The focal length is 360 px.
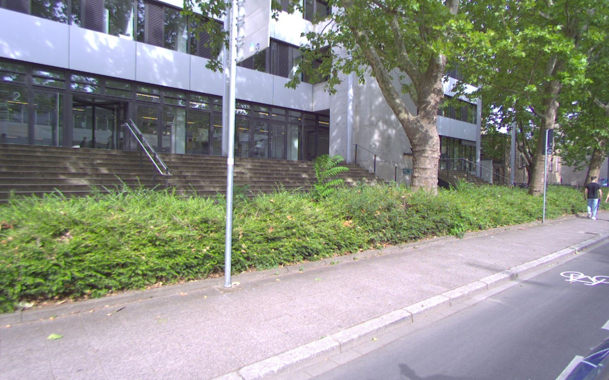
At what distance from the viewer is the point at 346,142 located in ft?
67.5

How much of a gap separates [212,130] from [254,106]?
22.7ft

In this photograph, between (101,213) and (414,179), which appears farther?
(414,179)

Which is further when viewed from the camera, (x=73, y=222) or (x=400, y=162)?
(x=400, y=162)

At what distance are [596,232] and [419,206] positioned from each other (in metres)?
7.00

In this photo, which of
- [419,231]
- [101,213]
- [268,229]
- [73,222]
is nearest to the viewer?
[73,222]

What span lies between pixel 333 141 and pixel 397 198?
45.2 feet

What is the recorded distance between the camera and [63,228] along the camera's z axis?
163 inches

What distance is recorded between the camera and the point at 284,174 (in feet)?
48.4

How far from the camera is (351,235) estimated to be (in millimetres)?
6460

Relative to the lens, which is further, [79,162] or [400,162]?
[400,162]

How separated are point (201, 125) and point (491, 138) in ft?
130

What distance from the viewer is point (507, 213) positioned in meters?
11.3

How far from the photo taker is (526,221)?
39.2 feet

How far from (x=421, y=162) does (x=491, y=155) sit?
37954mm

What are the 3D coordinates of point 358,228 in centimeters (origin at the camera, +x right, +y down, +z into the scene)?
(100, 69, 677)

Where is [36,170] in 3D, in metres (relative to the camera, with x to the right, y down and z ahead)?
(-6.82, -0.48, 9.16)

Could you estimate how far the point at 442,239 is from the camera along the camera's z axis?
8.25m

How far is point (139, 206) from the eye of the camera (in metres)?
5.17

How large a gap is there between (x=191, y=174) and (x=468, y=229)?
8.41m

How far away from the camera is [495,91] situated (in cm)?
2173

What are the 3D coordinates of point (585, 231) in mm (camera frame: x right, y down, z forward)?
(8524, 1204, 11109)

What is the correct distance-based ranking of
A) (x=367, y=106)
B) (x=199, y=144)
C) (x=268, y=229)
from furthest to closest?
1. (x=199, y=144)
2. (x=367, y=106)
3. (x=268, y=229)
